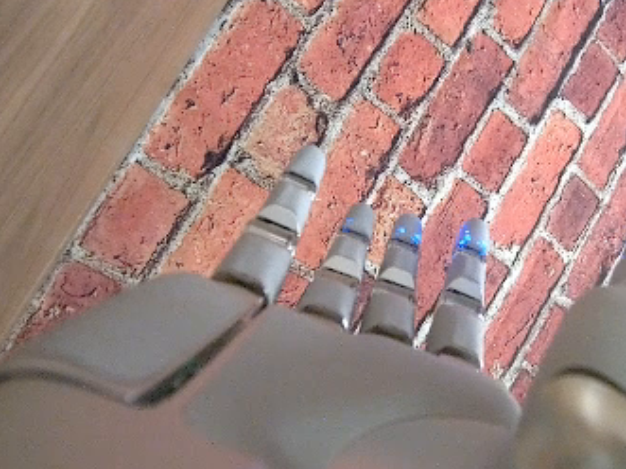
- How far apart are point (x=256, y=129) and point (x=31, y=165) in real space, point to point in cm? A rough figure will do. Don't use digits.
- eighteen centimetres
- Is it point (x=76, y=110) or point (x=591, y=207) that's closer to the camera?
- point (x=76, y=110)
- Along the viewing direction, how far away is point (x=256, y=129) in cm? A rough figure will do. Don't use digits.
- forty-five centimetres
- Which one's further back, point (x=469, y=108) or point (x=38, y=156)?
- point (x=469, y=108)
- camera to point (x=31, y=165) distance pls
I need it in cm. A rough figure will do. Don't use digits.
- thirty-three centimetres
- Say the depth of point (x=106, y=82). I need it in cm. A rough figure will do. Don't use digits.
- thirty-four centimetres
